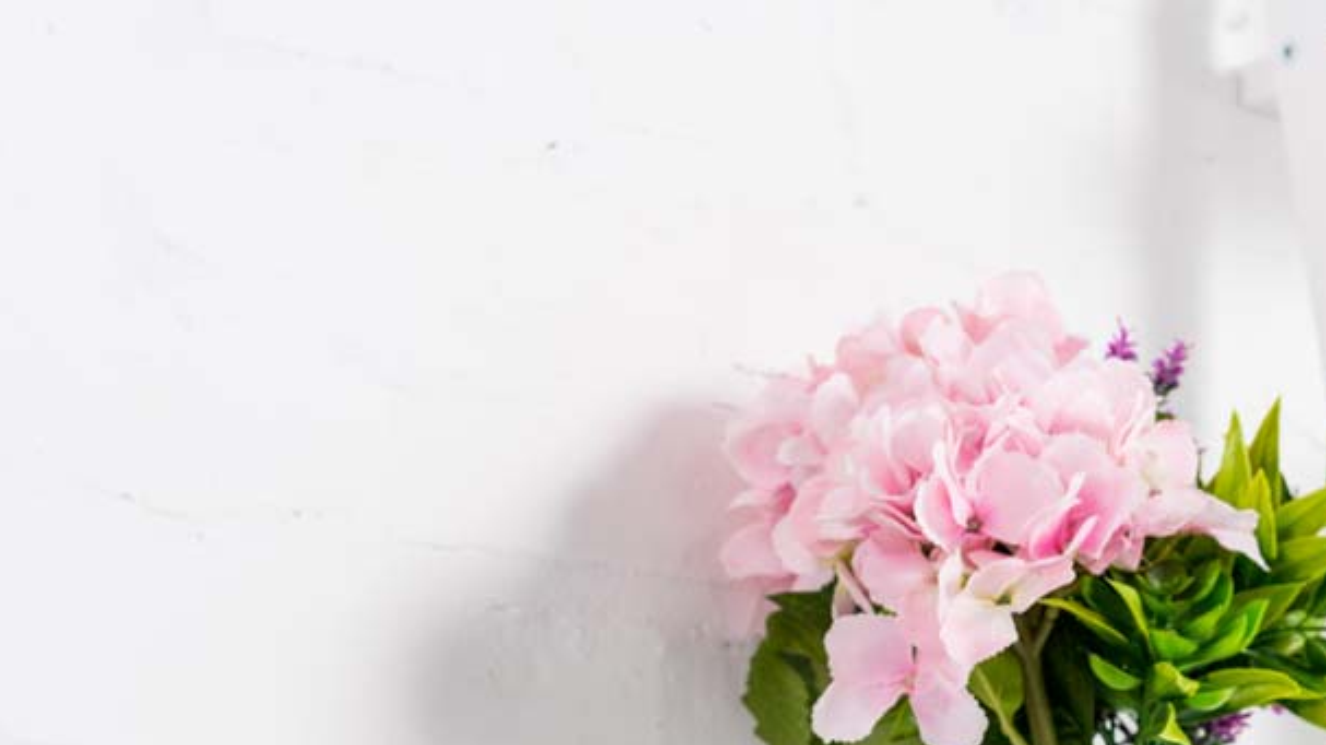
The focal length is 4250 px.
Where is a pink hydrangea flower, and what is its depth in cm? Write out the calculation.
Position in the image: (957, 497)
Endpoints: (761, 593), (1154, 392)
Apparent size = √((1154 − 761)² + (593 − 392)²) = 441 px
Real size ≈ 15.7 cm
Distance = focal length × real size / apparent size = 4250 × 15.7 / 441 = 151.3 cm
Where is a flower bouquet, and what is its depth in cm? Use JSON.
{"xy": [1058, 584], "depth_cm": 148.0}
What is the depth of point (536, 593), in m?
1.614
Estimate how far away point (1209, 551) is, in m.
1.552
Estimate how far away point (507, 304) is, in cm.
163.2
